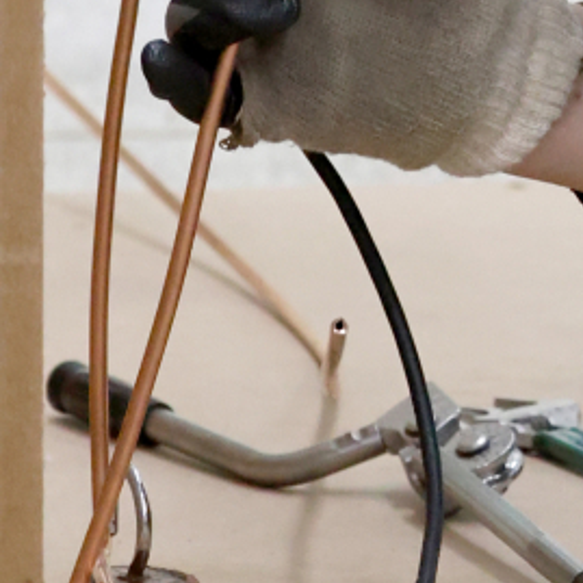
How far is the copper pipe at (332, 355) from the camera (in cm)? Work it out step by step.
Edge pixels: (339, 316), (326, 400)
Real span ≈ 3.6 cm
Span in the image = sqrt((339 - 326)^2 + (400 - 316)^2) = 85 px
Focal length ≈ 5120 px
Depth = focal length * real span / span in the image = 5120 * 3.6 / 85 = 216.8 cm
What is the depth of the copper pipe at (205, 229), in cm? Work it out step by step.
Edge pixels: (47, 91), (340, 360)
Real span ≈ 17.5 cm
Span in the image = sqrt((340 - 47)^2 + (360 - 91)^2) = 398 px
Depth = focal length * real span / span in the image = 5120 * 17.5 / 398 = 225.1 cm
